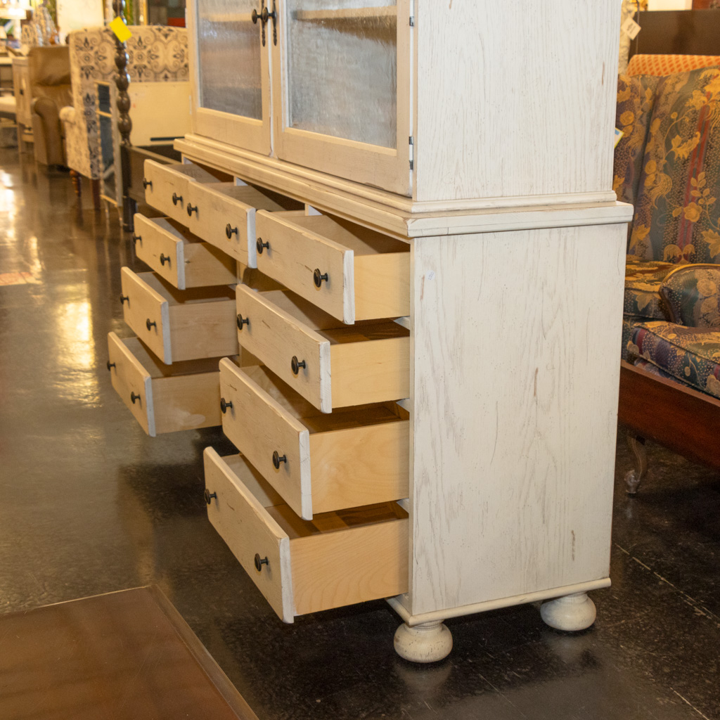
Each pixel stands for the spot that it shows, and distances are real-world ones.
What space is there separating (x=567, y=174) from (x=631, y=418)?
0.89m

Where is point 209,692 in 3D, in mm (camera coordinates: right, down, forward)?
(-117, 258, 680)

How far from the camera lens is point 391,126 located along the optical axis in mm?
1385

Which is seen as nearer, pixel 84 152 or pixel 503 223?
pixel 503 223

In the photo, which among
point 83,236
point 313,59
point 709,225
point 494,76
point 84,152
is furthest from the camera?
point 84,152

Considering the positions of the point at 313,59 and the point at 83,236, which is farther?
the point at 83,236

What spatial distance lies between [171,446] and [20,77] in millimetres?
8282

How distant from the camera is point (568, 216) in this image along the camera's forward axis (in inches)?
55.0

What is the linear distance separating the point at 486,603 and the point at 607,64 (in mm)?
918

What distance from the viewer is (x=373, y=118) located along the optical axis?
4.76ft

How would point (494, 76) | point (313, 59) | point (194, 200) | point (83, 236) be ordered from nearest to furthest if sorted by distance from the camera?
point (494, 76) < point (313, 59) < point (194, 200) < point (83, 236)

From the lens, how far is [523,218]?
53.9 inches

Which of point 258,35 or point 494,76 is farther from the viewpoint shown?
point 258,35

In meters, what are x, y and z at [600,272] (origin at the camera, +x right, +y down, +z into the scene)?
(0.40, -0.15, 1.46)

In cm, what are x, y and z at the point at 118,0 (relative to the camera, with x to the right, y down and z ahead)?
(-128, -190, 465)

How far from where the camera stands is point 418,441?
4.61 feet

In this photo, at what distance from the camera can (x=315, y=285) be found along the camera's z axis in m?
1.43

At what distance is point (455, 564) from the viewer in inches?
58.4

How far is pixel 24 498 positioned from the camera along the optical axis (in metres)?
2.17

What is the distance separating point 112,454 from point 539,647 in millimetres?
1359

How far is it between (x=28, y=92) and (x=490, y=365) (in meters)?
8.77

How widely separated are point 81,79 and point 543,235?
18.3 ft

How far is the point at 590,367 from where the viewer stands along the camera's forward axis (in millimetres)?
1497
